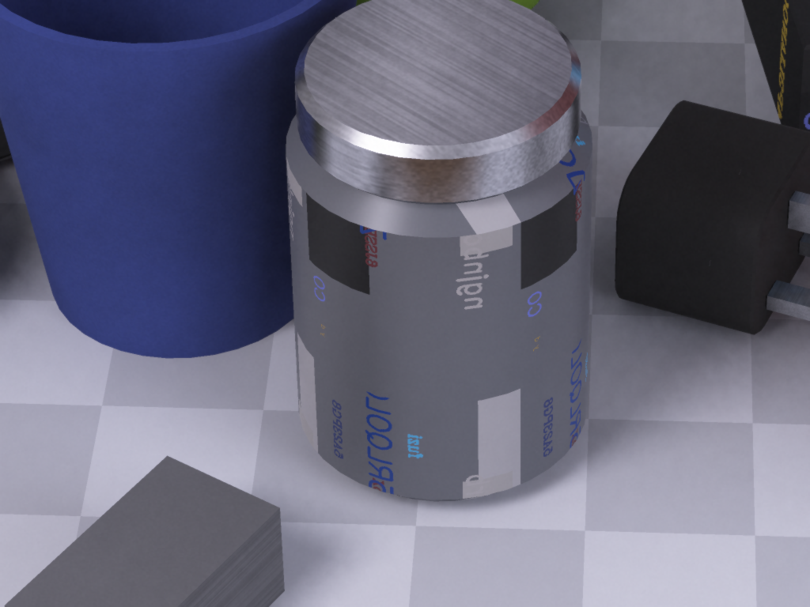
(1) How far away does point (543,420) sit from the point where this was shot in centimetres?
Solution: 76.3
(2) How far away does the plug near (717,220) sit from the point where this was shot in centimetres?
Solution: 79.7
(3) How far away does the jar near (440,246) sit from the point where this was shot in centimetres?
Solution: 72.2
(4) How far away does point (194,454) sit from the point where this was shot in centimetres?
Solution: 78.9
